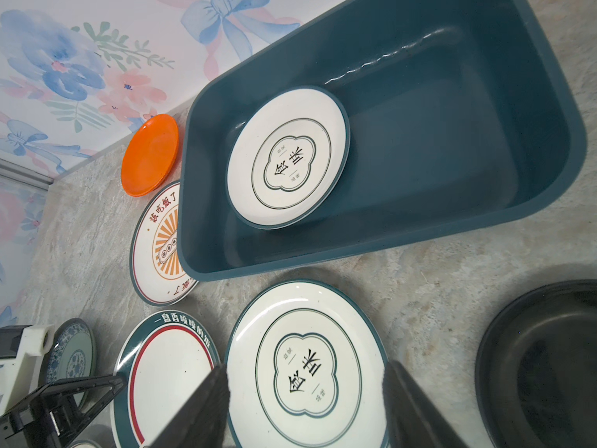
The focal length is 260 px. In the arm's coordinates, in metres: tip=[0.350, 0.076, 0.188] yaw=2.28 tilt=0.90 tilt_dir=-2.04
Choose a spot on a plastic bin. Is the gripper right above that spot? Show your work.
Plastic bin: pixel (452, 139)
Going straight down, the gripper lands at: (387, 351)
Offset right in the picture ≈ 0.082 m
Offset up in the picture ≈ 0.185 m
Picture right, in the arm's axes = (cos(yaw), sin(yaw)) = (cos(2.28), sin(2.28)) = (-0.651, 0.759)
Picture up, in the arm's axes = (-sin(yaw), cos(yaw)) = (-0.759, -0.651)
Move = offset right × picture right + offset up × picture up = 0.082 × (-0.651, 0.759) + 0.185 × (-0.759, -0.651) = (-0.194, -0.058) m
Target = tip + move = (0.350, 0.076) + (-0.194, -0.058) = (0.156, 0.018) m
Distance to move = √((-0.194)² + (-0.058)²) = 0.202 m
Lined up (within 0.02 m)? 0.202 ≥ 0.02, so no
